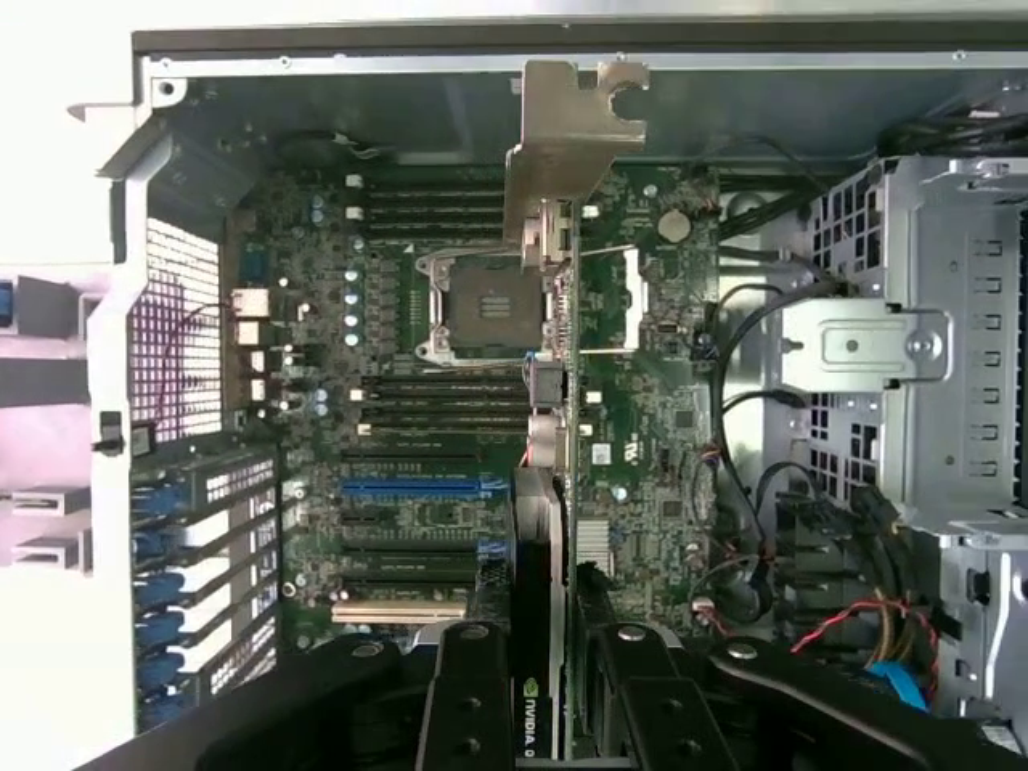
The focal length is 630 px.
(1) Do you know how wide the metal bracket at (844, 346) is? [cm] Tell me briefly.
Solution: That'd be about 4.7 cm.
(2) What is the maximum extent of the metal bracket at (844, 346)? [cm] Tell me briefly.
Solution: 8.7 cm end to end.
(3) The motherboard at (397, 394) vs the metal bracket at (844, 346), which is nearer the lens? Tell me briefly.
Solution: The nearer one is the metal bracket.
